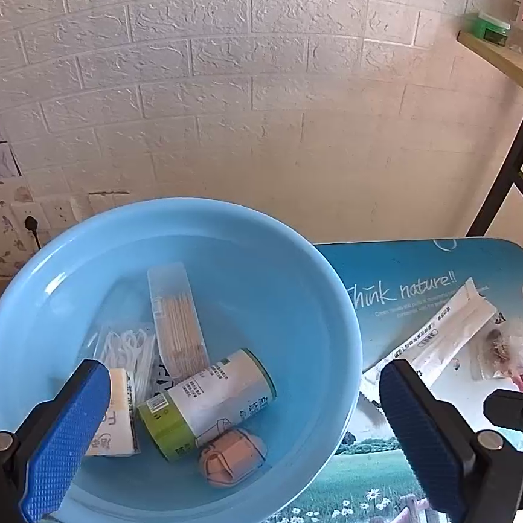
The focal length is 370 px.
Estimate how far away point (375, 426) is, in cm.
26.6
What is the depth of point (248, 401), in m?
0.24
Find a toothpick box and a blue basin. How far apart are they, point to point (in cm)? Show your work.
Toothpick box: pixel (176, 330), depth: about 25.9 cm
Blue basin: pixel (52, 287), depth: about 26.7 cm
Gap in the image plane: about 10.8 cm
Depth gap = 26.7 - 25.9 = 0.8 cm
Total distance = sqrt(gap in the image plane^2 + depth gap^2) = sqrt(10.8^2 + 0.8^2) = 10.8 cm
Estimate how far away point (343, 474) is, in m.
0.24
